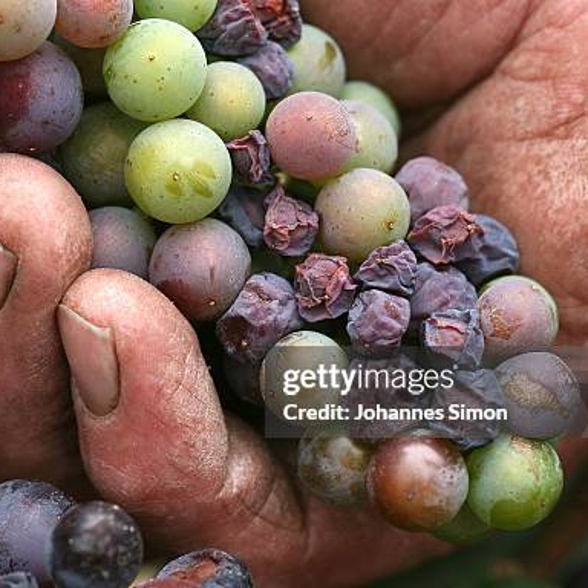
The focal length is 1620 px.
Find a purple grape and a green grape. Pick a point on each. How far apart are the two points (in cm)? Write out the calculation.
Purple grape: at (28, 100), depth ≈ 18.8 cm
Green grape: at (155, 71), depth ≈ 18.8 cm
Gap across the image ≈ 1.5 cm
Depth gap = 18.8 - 18.8 = 0.0 cm
Distance = √(gap across the image² + depth gap²) = √(1.5² + 0.0²) = 1.5 cm
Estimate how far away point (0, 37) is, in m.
0.182
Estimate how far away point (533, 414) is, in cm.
19.1
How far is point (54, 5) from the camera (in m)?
0.184
